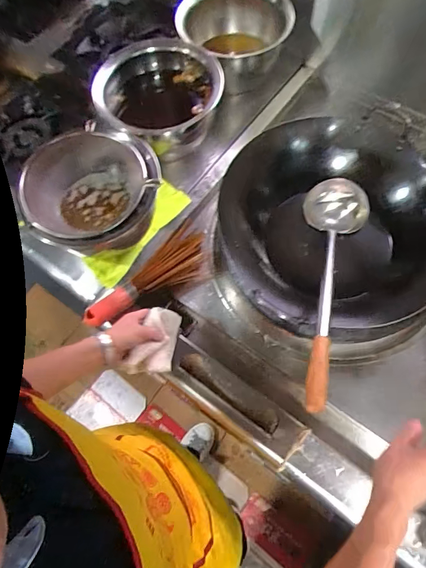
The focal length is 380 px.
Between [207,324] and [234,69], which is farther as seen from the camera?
[234,69]

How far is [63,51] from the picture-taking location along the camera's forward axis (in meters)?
1.082

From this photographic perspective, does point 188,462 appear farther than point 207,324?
No

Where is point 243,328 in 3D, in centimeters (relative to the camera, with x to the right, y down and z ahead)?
(6.7, 9.8, 82.7)

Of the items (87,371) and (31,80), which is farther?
(31,80)

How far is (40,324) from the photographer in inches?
69.54

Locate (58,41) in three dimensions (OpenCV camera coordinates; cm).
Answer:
(-45.0, -70.6, 109.7)

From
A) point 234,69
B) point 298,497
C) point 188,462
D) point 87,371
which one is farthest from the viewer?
point 298,497

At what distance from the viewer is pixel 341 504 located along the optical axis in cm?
65.0

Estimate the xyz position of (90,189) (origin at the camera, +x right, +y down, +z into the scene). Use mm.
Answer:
(-263, -202, 809)

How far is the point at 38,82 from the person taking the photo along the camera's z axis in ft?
3.472

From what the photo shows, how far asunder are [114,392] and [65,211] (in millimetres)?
876

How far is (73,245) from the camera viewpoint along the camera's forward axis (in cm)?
73.5

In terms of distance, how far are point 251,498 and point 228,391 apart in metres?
0.806

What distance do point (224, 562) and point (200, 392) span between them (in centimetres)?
27.8

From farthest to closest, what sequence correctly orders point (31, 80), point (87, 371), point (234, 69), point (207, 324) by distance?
point (31, 80)
point (234, 69)
point (207, 324)
point (87, 371)

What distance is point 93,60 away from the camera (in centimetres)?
106.3

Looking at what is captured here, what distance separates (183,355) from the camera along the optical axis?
752mm

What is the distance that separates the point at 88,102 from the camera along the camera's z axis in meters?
1.032

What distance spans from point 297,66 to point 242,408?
885 mm

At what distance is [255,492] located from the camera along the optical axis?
4.350 ft

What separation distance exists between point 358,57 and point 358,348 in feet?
2.661

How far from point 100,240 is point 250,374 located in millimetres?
418
